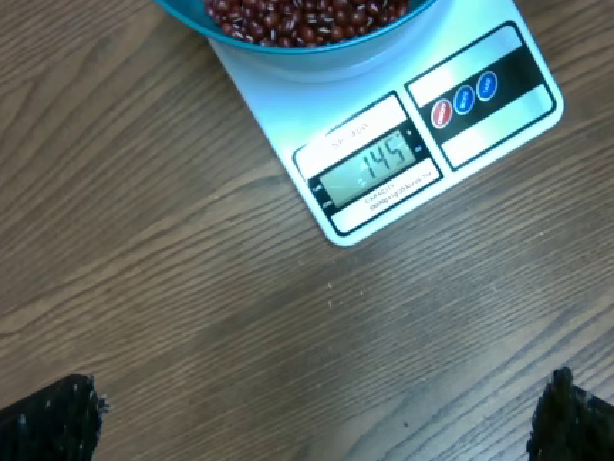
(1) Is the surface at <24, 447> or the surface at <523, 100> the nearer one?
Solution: The surface at <24, 447>.
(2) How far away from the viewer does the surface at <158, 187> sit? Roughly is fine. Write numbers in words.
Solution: Two hundred ninety millimetres.
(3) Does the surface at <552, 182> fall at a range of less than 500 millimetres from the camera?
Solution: Yes.
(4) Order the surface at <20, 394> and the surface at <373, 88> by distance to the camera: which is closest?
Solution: The surface at <373, 88>.
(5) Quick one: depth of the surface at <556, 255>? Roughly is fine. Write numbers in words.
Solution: Two hundred sixty-six millimetres.
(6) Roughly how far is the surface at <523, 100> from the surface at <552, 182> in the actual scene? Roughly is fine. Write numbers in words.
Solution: Fifty-two millimetres.
